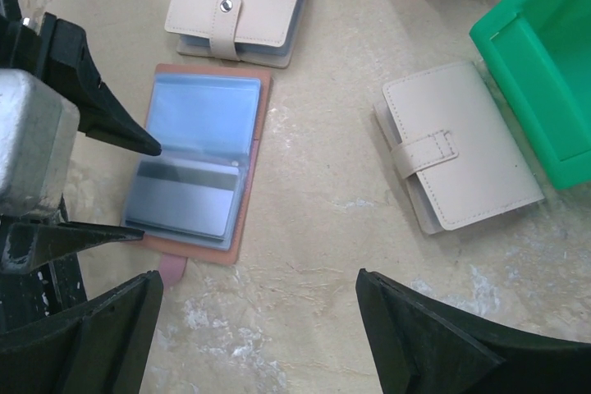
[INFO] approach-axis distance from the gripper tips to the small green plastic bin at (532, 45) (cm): 13.3
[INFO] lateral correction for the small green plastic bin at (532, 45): right
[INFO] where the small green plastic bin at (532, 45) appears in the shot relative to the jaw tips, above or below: above
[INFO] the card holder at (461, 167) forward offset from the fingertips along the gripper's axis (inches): 3.6
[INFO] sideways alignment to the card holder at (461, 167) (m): 0.127 right
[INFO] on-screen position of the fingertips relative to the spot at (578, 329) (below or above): above
